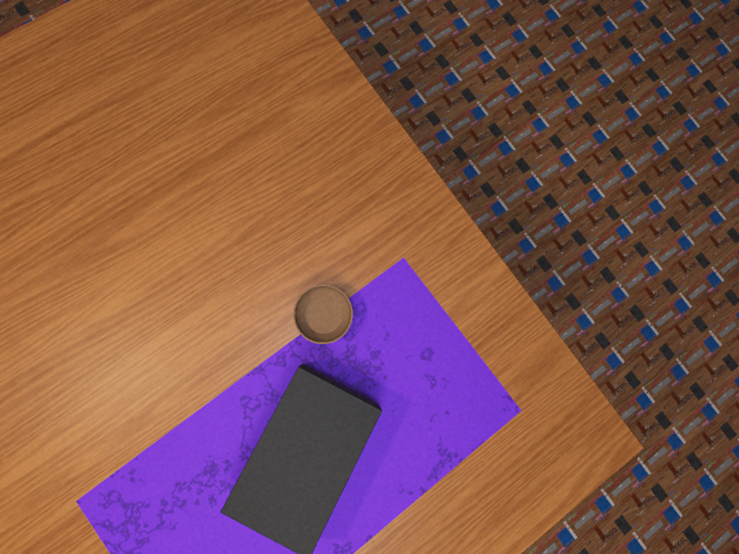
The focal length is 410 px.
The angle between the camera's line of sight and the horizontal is 81 degrees.
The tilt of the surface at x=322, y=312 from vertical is 90 degrees.
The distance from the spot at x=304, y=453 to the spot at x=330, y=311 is 8.3 inches.
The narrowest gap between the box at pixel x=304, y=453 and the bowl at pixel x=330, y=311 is 1.5 inches.
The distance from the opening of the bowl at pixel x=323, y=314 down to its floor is 0.9 inches.
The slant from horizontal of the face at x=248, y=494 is 0 degrees.
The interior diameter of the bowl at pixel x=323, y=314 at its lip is 3.4 inches.
